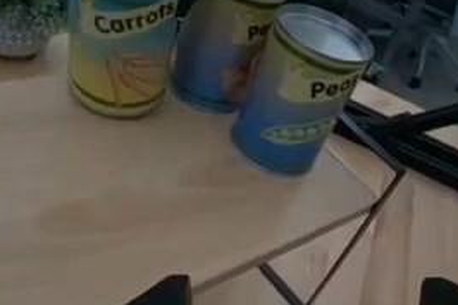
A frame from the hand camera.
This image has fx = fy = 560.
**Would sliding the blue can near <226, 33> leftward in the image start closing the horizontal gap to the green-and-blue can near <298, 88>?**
No

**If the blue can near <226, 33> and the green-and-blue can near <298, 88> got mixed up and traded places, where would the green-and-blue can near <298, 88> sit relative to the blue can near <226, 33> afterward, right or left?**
Left

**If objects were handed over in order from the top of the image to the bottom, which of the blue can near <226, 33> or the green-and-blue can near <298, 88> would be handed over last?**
The green-and-blue can

